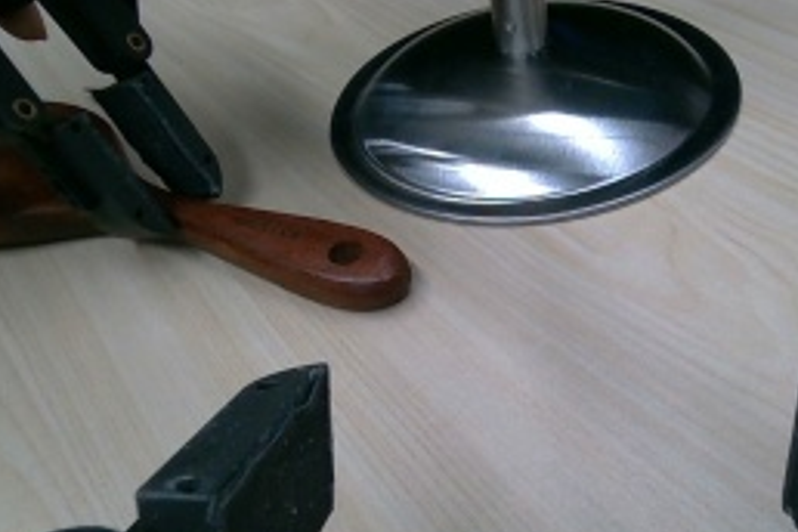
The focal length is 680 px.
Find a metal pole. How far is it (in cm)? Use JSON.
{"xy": [521, 38], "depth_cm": 22.8}
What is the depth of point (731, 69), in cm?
24.1
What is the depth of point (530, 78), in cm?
23.5
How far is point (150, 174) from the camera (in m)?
0.236
